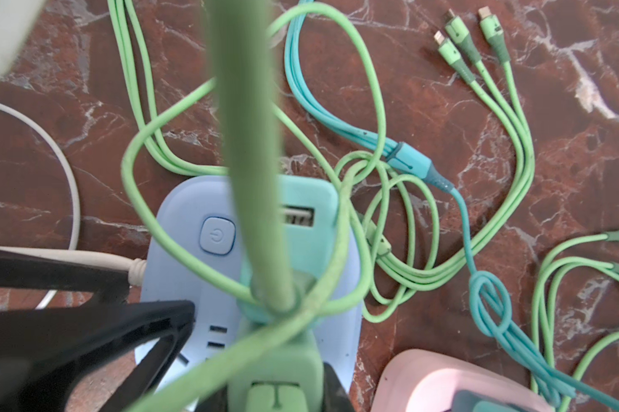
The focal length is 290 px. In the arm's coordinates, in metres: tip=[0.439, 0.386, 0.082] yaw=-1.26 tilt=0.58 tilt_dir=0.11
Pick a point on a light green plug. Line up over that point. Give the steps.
Light green plug: at (276, 400)
Going straight down, the gripper lands at: (266, 375)
Error right in the image: about -0.001 m
Error up in the image: about 0.006 m (measured in the arm's xy plane; from this camera angle, the point appears below the landing spot)
Image right, in the arm's axes = (cos(yaw), sin(yaw)) = (cos(-1.26), sin(-1.26)) = (0.306, -0.952)
Image up, in the arm's axes = (-sin(yaw), cos(yaw)) = (0.952, 0.306)
Move = error right * image right + error up * image up = -0.001 * (0.306, -0.952) + 0.006 * (0.952, 0.306) = (0.005, 0.003) m
Target = tip + move = (0.439, 0.386) + (0.005, 0.003) = (0.444, 0.389) m
Length of the move = sqrt(0.005^2 + 0.003^2) = 0.006 m
Lined up before moving (within 0.02 m)? 0.006 < 0.02, so yes
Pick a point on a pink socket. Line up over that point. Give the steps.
Pink socket: at (422, 400)
Going straight down, the gripper lands at: (266, 375)
Error right in the image: about 0.085 m
Error up in the image: about -0.034 m
Image right, in the arm's axes = (cos(yaw), sin(yaw)) = (cos(-1.26), sin(-1.26)) = (0.306, -0.952)
Image up, in the arm's axes = (-sin(yaw), cos(yaw)) = (0.952, 0.306)
Move = error right * image right + error up * image up = 0.085 * (0.306, -0.952) + (-0.034) * (0.952, 0.306) = (-0.006, -0.091) m
Target = tip + move = (0.439, 0.386) + (-0.006, -0.091) = (0.433, 0.295) m
Length of the move = sqrt((-0.006)^2 + (-0.091)^2) = 0.091 m
Lined up before moving (within 0.02 m)? 0.091 >= 0.02, so no
